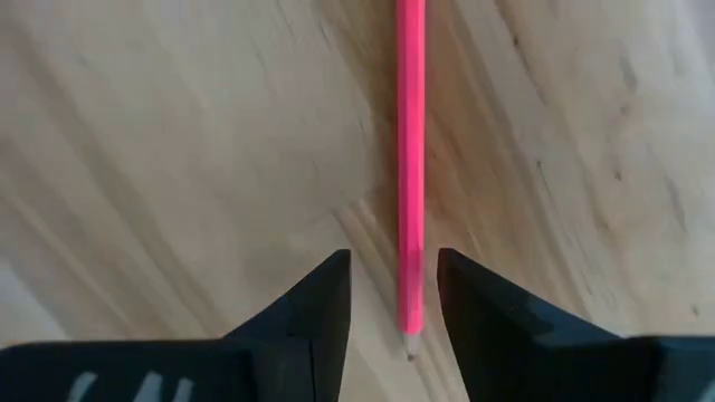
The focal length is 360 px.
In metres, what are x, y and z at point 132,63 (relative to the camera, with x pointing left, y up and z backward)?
(0.069, 0.041, -0.106)

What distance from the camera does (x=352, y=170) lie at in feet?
0.367

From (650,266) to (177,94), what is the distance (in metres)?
0.158

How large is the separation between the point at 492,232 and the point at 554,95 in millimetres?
45

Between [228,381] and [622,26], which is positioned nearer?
[228,381]

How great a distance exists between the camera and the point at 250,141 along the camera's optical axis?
0.111m

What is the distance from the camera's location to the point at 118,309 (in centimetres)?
12.4

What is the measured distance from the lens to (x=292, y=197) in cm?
11.4

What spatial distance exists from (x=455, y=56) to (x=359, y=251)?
0.216 ft

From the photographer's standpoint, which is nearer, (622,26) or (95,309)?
(622,26)

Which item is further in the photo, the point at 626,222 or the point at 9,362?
the point at 626,222

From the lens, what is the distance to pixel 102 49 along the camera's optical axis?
0.106 m

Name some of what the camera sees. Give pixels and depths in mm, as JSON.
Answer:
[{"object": "pink pencil", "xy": [412, 168], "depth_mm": 109}]

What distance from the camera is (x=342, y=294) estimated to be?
83 mm

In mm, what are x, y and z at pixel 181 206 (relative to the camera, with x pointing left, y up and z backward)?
(59, -1, -116)

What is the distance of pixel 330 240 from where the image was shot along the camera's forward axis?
0.384 feet

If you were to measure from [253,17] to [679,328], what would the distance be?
0.553 feet

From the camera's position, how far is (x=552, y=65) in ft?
0.341
